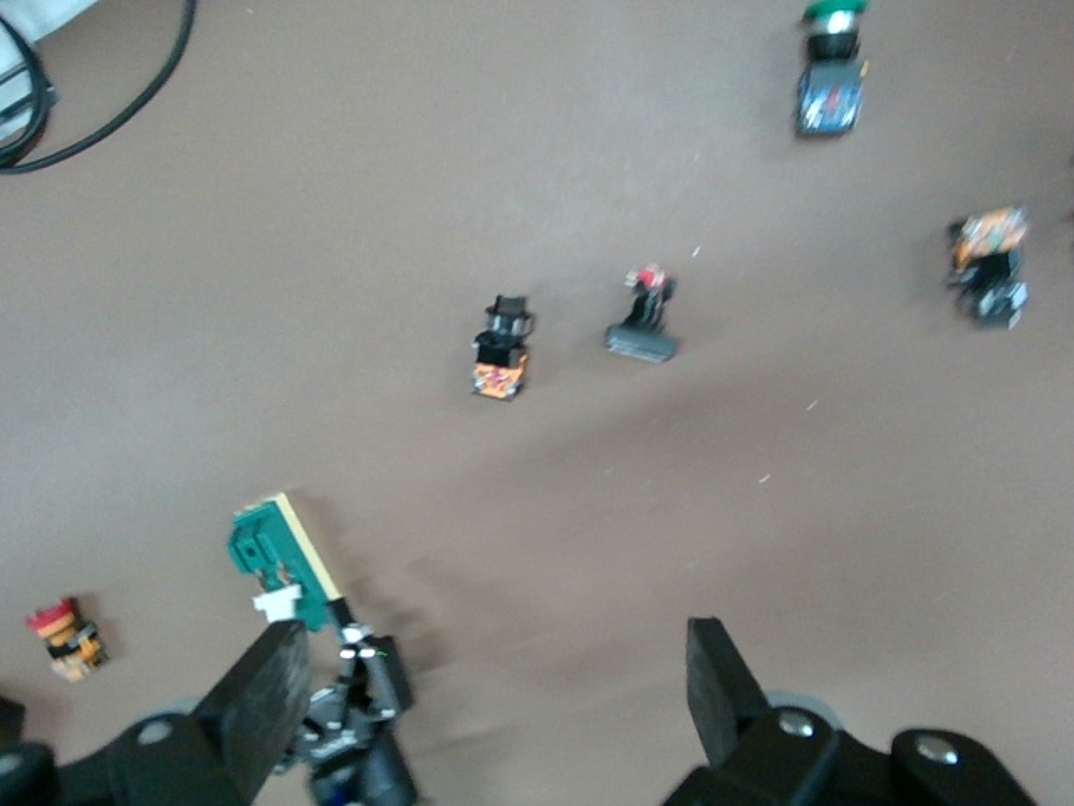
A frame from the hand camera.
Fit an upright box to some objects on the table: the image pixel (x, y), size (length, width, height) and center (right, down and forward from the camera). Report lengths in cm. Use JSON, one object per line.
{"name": "grey toy with red top", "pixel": [640, 334], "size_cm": [6.4, 5.0, 3.2], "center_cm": [8.3, -6.6, 47.7]}

